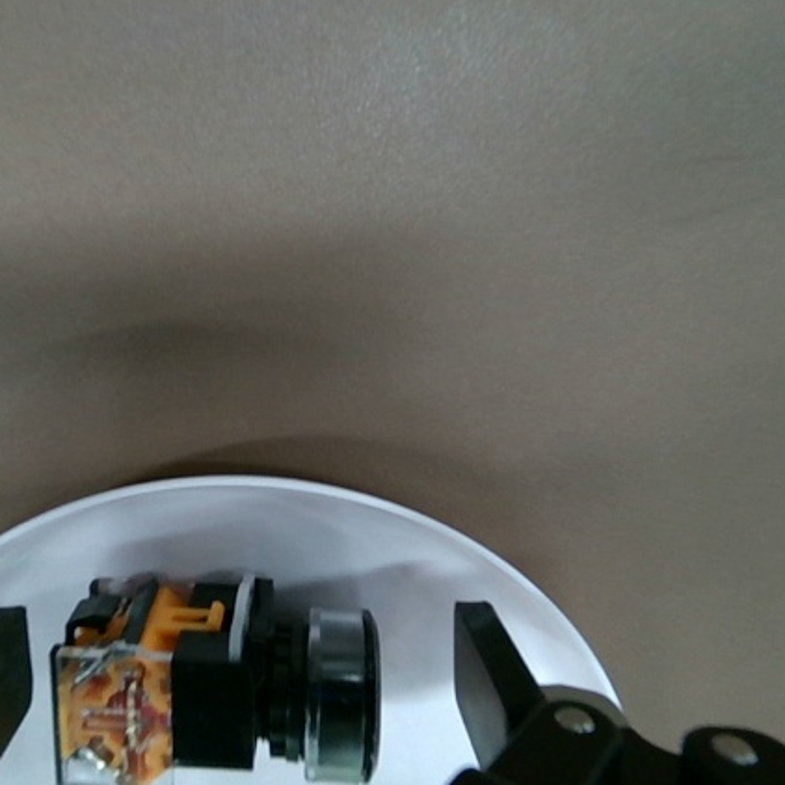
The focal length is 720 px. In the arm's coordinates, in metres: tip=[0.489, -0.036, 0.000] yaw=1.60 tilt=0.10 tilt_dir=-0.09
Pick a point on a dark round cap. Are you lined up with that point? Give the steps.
Dark round cap: at (341, 696)
Spot straight below the gripper: (241, 616)
Error right in the picture ≈ 0.021 m
Error up in the picture ≈ -0.007 m
Picture right, in the arm's axes = (cos(yaw), sin(yaw)) = (cos(1.60), sin(1.60)) = (-0.029, 1.000)
Picture up, in the arm's axes = (-sin(yaw), cos(yaw)) = (-1.000, -0.029)
Move = error right × picture right + error up × picture up = 0.021 × (-0.029, 1.000) + (-0.007) × (-1.000, -0.029) = (0.006, 0.021) m
Goal = tip + move = (0.489, -0.036) + (0.006, 0.021) = (0.495, -0.015) m
Distance to move = √(0.006² + 0.021²) = 0.022 m
Lined up (within 0.02 m)? 0.022 ≥ 0.02, so no
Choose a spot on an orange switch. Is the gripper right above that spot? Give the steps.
Orange switch: at (220, 689)
Spot straight below the gripper: (241, 616)
Error right in the picture ≈ -0.003 m
Error up in the picture ≈ -0.004 m
Picture right, in the arm's axes = (cos(yaw), sin(yaw)) = (cos(1.60), sin(1.60)) = (-0.029, 1.000)
Picture up, in the arm's axes = (-sin(yaw), cos(yaw)) = (-1.000, -0.029)
Move = error right × picture right + error up × picture up = -0.003 × (-0.029, 1.000) + (-0.004) × (-1.000, -0.029) = (0.004, -0.003) m
Goal = tip + move = (0.489, -0.036) + (0.004, -0.003) = (0.493, -0.039) m
Distance to move = √(0.004² + (-0.003)²) = 0.005 m
Lined up (within 0.02 m)? 0.005 < 0.02, so yes
